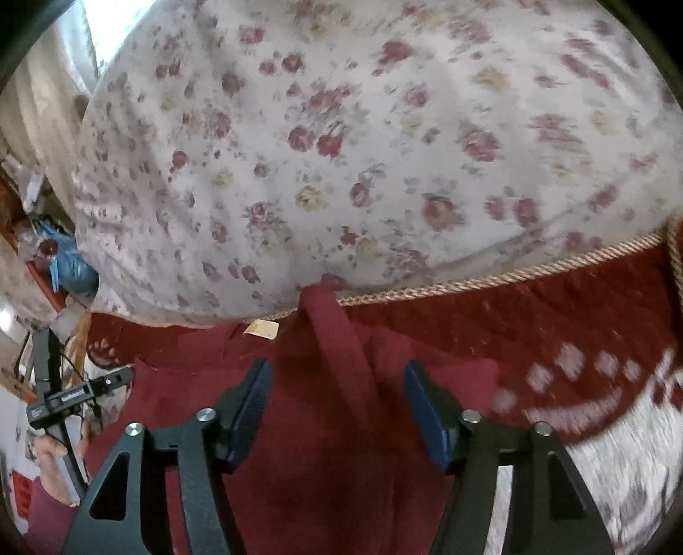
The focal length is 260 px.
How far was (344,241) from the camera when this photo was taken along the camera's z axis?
0.700 feet

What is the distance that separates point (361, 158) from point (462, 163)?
0.246 ft

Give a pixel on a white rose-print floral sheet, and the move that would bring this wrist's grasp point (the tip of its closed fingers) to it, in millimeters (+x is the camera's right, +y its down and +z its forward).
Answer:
[342,150], offset (3, -148, 53)

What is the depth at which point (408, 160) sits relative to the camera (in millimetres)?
167

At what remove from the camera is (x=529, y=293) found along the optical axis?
0.17 m

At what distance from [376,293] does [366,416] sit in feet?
0.39

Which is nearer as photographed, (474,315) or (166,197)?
(474,315)

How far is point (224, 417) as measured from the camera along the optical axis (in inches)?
2.99

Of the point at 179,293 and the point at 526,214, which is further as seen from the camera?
the point at 179,293

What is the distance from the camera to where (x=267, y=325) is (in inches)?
10.60

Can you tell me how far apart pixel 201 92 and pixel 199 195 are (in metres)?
0.12

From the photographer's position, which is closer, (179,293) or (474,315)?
(474,315)

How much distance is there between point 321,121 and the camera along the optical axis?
181 millimetres

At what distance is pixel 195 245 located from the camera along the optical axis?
28.3cm

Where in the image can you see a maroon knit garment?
(325, 427)

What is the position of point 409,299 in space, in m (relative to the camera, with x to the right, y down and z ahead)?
(0.061, 0.005, 0.219)

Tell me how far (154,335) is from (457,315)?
0.53 m

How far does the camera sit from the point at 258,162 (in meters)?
0.21

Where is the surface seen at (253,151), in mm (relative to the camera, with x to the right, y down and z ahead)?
(-78, -132, 209)
